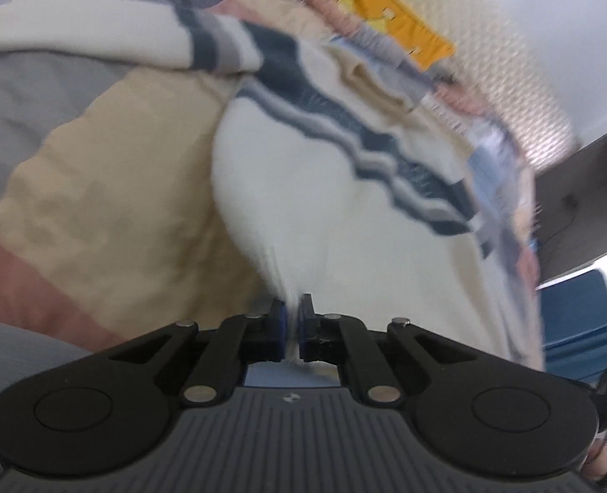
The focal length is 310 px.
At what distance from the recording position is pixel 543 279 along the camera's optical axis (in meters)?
1.481

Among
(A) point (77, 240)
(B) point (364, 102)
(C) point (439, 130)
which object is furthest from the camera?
(C) point (439, 130)

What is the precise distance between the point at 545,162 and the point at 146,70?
185.0 cm

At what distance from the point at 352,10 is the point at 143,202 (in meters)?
0.965

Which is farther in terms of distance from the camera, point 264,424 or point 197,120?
point 197,120

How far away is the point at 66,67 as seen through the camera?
225mm

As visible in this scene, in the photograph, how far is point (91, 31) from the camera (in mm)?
236

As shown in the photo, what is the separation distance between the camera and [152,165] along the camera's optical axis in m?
0.273

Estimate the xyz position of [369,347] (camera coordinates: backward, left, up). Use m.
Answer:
(-0.085, -0.019, -0.029)

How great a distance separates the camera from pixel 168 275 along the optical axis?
0.247 metres

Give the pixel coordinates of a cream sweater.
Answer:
(314, 201)

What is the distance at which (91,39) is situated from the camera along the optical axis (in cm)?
23.6

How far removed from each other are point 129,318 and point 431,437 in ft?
0.763

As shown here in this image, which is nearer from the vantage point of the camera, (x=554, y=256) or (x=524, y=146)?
(x=524, y=146)

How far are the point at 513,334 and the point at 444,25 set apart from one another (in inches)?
46.41

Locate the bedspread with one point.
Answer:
(98, 184)

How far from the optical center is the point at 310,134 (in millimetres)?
419

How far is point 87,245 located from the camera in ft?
0.678

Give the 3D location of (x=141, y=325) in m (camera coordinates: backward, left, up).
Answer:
(-0.219, 0.127, -0.065)
